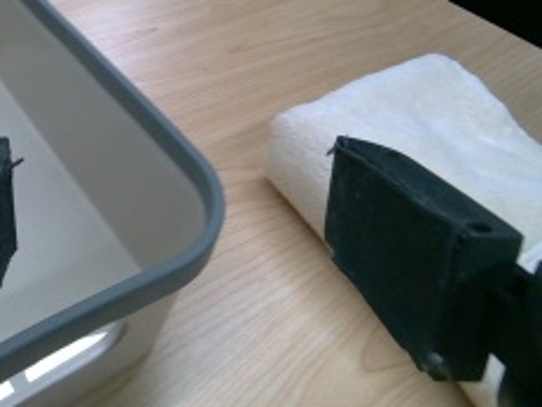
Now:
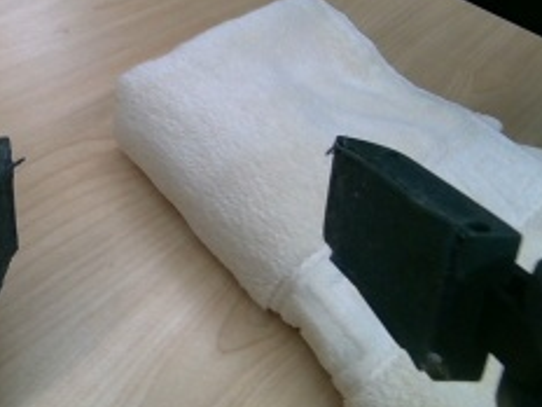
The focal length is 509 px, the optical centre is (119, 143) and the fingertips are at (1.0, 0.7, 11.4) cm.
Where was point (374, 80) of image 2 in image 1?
[507, 140]
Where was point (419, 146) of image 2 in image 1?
out of view
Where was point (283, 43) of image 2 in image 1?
[423, 98]
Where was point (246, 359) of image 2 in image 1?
[390, 378]
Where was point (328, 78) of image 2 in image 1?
[463, 134]
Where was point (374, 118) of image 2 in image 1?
[514, 175]
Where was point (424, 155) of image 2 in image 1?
out of view
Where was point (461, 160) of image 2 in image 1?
out of view
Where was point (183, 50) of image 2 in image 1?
[334, 96]
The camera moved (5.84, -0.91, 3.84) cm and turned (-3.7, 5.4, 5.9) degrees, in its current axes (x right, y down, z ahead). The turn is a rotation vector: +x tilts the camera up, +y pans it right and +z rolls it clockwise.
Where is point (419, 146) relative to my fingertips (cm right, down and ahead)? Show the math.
Match in image 1: out of view, so can't triangulate
Depth by eye ≈ 23.2 cm
Right of the camera = (x − centre x) × depth ÷ focal length = (419 − 119) × 23.2 ÷ 509 = 13.7 cm
Down from the camera = (y − centre y) × depth ÷ focal length = (146 − 143) × 23.2 ÷ 509 = 0.1 cm
Offset = (right, down, depth) − fingertips = (13.7, 0.1, 23.2) − (1.0, 0.7, 11.4) = (12.7, -0.6, 11.8) cm
Between the fingers? no
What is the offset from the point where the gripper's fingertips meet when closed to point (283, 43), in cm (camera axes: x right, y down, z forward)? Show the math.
Match in image 1: (423, 98)
Lens distortion: small
Corrected for the turn = (423, 98) rotated by (3.7, -5.4, -5.9) degrees = (356, 40)
Parallax in x = 356 − 283 = 73 px
Pixels from centre = 356 − 119 = 237 px
Depth = (focal length × move right − pixels from centre × move ahead) ÷ parallax = (509 × 5.84 − 237 × 3.84) ÷ 73 = (2972.56 − 910.08) ÷ 73 = 2062.48 ÷ 73 = 28.3 cm
Right of the camera = (x − centre x) × depth ÷ focal length = (283 − 119) × 28.3 ÷ 509 = 9.1 cm
Down from the camera = (y − centre y) × depth ÷ focal length = (43 − 143) × 28.3 ÷ 509 = -5.6 cm
Offset = (right, down, depth) − fingertips = (9.1, -5.6, 28.3) − (1.0, 0.7, 11.4) = (8.1, -6.3, 16.9) cm
Between the fingers? no
